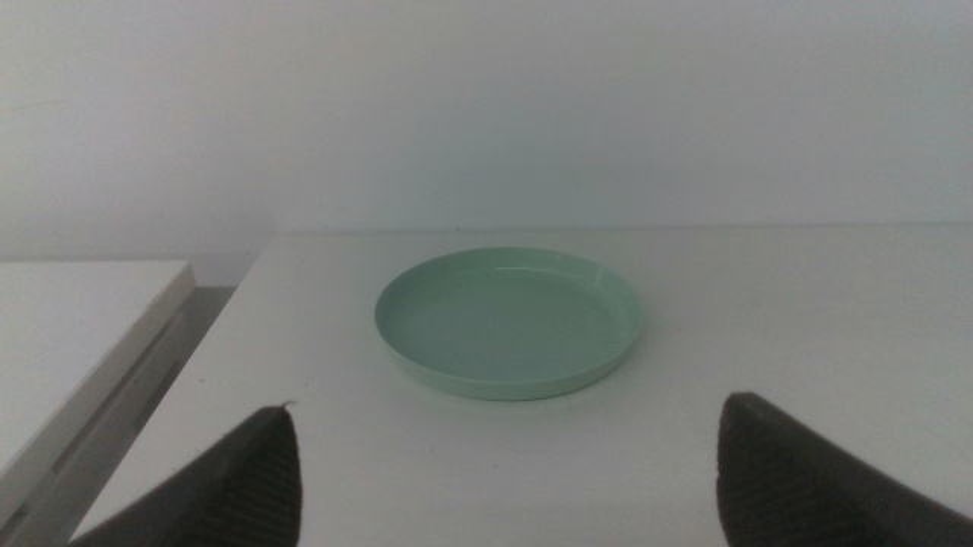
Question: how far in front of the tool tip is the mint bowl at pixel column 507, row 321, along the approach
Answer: Around 336 mm

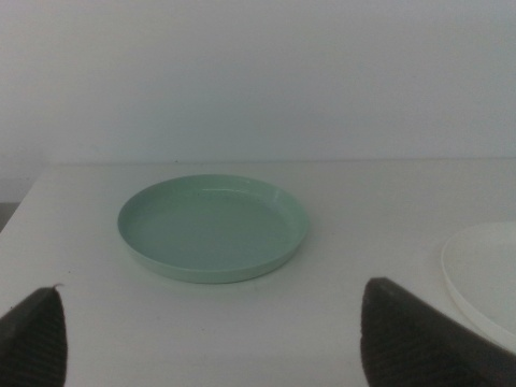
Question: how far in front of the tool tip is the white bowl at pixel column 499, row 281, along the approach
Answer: Around 241 mm

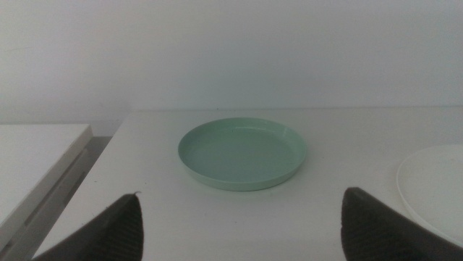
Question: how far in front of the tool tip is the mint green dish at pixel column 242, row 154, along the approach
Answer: Around 333 mm

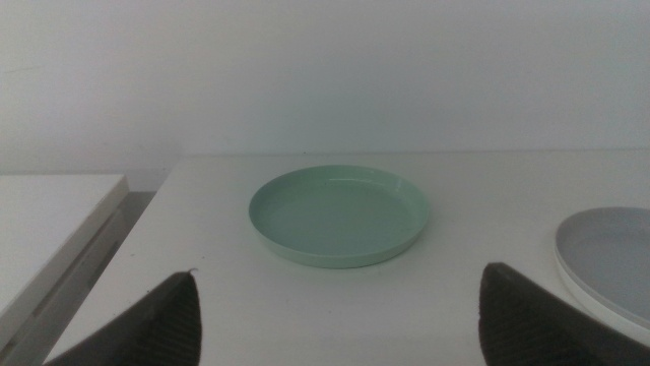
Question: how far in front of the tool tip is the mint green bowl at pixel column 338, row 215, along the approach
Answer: Around 336 mm

